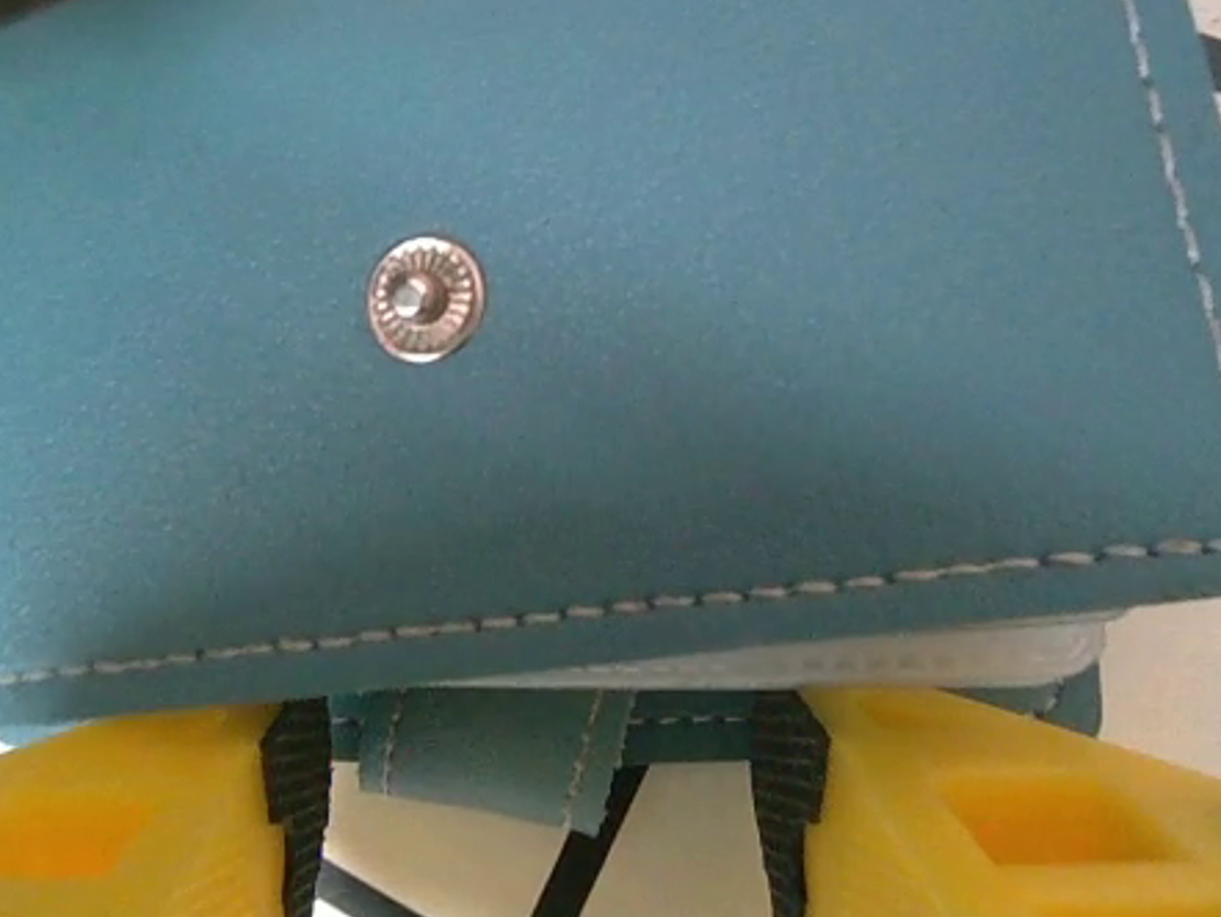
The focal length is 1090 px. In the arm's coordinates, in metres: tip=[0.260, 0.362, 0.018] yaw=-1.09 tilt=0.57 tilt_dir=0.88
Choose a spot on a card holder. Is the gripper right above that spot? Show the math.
Card holder: at (545, 249)
Where the gripper would land: (539, 720)
Offset right in the image ≈ 0.006 m
Offset up in the image ≈ 0.038 m
Image right, in the arm's axes = (cos(yaw), sin(yaw)) = (cos(-1.09), sin(-1.09)) = (0.462, -0.887)
Image up, in the arm's axes = (-sin(yaw), cos(yaw)) = (0.887, 0.462)
Move = offset right × image right + offset up × image up = 0.006 × (0.462, -0.887) + 0.038 × (0.887, 0.462) = (0.036, 0.012) m
Goal = tip + move = (0.260, 0.362) + (0.036, 0.012) = (0.296, 0.374) m
Length of the move = √(0.036² + 0.012²) = 0.038 m
Lined up (within 0.02 m)? 0.038 ≥ 0.02, so no
